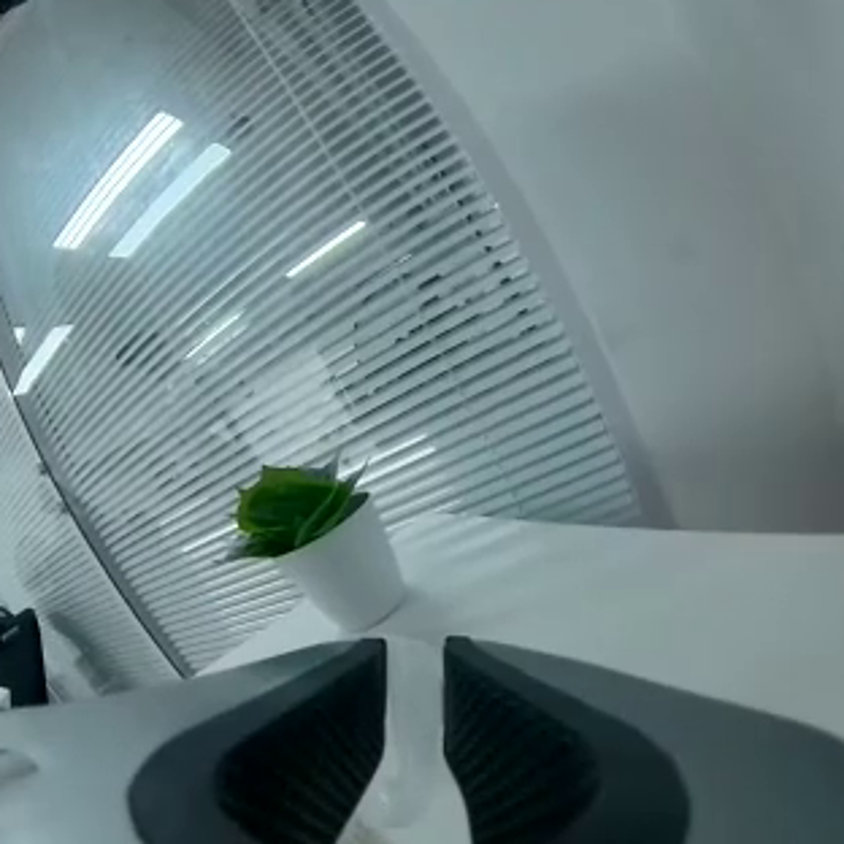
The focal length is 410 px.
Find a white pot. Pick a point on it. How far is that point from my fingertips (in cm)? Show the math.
Where the fingertips would meet: at (385, 626), depth ≈ 10.7 cm
White pot: at (350, 574), depth ≈ 33.7 cm
Forward = object depth - fingertip depth = 33.7 - 10.7 = 23.0 cm
Right of the fingertips ≈ -4.5 cm
Down from the fingertips ≈ 6.7 cm
Distance = sqrt(forward^2 + right^2 + down^2) = sqrt(23.0^2 + (-4.5)^2 + 6.7^2) = 24.4 cm
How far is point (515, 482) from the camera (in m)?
0.557
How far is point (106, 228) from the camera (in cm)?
60.7
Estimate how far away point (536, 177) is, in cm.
43.1
